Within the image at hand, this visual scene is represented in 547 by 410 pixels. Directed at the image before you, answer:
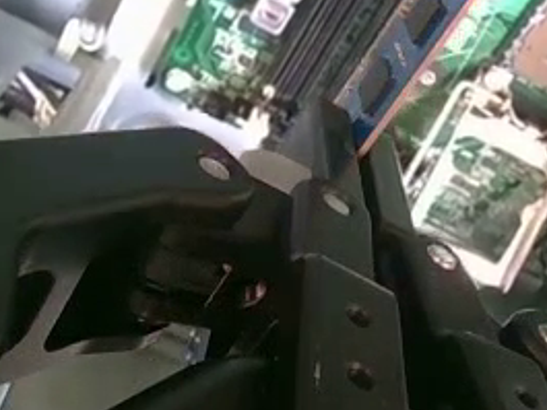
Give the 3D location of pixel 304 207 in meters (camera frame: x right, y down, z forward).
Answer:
(0.004, 0.000, 0.116)

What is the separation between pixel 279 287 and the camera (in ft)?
0.330

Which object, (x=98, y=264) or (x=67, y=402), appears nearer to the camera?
(x=98, y=264)

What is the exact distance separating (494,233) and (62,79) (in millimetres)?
167

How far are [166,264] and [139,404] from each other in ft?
0.102

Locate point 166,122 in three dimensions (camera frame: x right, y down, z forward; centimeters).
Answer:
(-3.9, -3.0, 30.1)

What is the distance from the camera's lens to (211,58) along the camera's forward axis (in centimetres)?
27.6

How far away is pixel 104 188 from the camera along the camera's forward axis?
9.5cm

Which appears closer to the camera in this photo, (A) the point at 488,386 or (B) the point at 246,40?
(A) the point at 488,386

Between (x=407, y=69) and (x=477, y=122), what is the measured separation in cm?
14.0

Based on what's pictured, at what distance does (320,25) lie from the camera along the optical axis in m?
0.262

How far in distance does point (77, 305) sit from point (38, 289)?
1.2cm

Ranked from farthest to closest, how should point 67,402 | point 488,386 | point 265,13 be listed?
1. point 67,402
2. point 265,13
3. point 488,386

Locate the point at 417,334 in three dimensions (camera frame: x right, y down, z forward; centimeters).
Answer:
(1.9, 1.7, 10.5)

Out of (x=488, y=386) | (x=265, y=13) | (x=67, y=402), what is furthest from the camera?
(x=67, y=402)

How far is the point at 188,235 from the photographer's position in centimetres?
10.6

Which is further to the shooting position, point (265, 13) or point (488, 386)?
point (265, 13)

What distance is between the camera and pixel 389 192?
0.136 meters

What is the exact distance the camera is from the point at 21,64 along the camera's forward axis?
0.257 m

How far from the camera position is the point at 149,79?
28.9cm

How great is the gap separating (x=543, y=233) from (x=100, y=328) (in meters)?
0.237

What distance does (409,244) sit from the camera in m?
0.123
